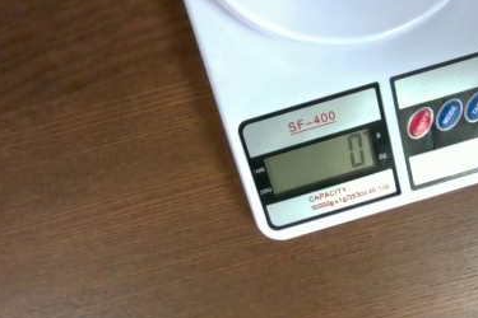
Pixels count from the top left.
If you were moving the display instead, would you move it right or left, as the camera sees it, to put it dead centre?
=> left
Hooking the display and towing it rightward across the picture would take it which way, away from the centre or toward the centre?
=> away from the centre
